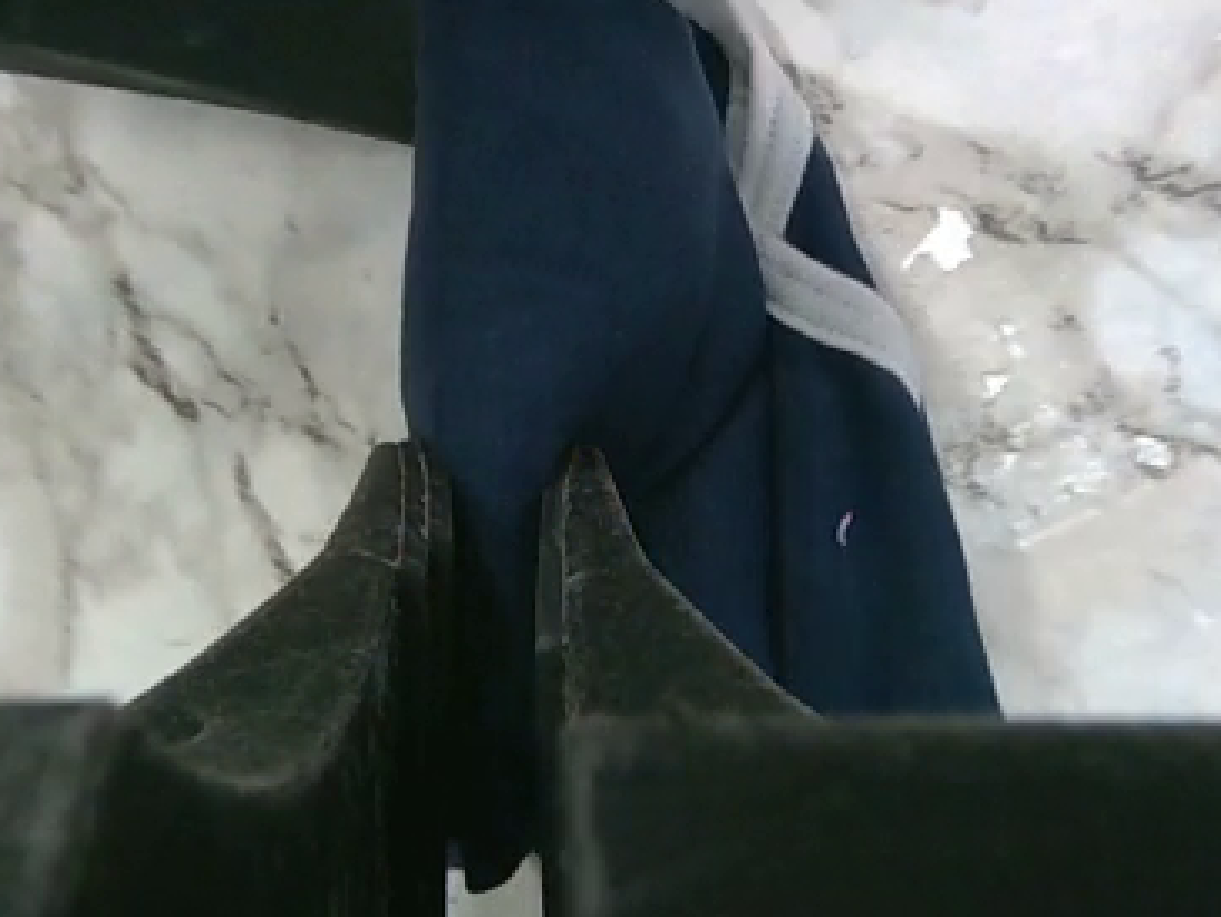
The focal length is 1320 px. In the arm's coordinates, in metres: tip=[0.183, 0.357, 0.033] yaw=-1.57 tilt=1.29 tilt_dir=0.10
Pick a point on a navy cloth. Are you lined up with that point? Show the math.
Navy cloth: pixel (587, 292)
Where the gripper would land if it went straight down: (511, 482)
Offset right in the picture ≈ 0.016 m
Offset up in the picture ≈ 0.014 m
Picture right, in the arm's axes = (cos(yaw), sin(yaw)) = (cos(-1.57), sin(-1.57)) = (0.001, -1.000)
Picture up, in the arm's axes = (-sin(yaw), cos(yaw)) = (1.000, 0.001)
Move = offset right × picture right + offset up × picture up = 0.016 × (0.001, -1.000) + 0.014 × (1.000, 0.001) = (0.014, -0.016) m
New position = tip + move = (0.183, 0.357) + (0.014, -0.016) = (0.197, 0.341) m
Distance to move = √(0.014² + (-0.016)²) = 0.021 m
Lined up (within 0.02 m)? 0.021 ≥ 0.02, so no
